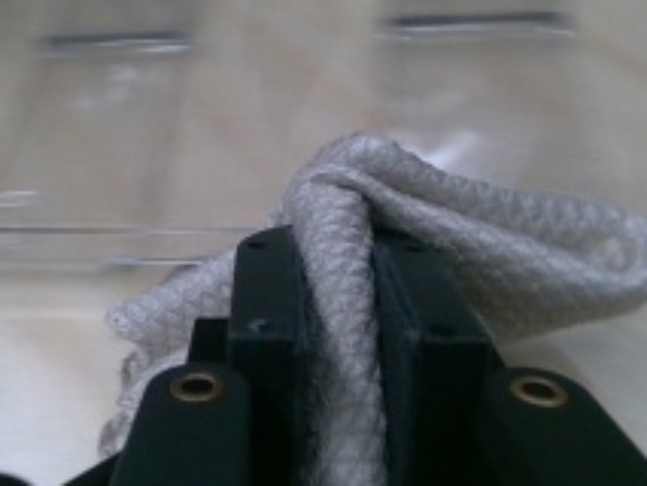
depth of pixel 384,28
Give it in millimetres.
189 millimetres.
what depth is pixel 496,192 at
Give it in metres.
0.110 metres.
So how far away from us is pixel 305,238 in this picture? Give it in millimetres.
99 millimetres.
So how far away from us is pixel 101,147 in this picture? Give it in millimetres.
166 millimetres.
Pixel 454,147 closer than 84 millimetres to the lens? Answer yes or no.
No.
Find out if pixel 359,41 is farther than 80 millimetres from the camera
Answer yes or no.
Yes.
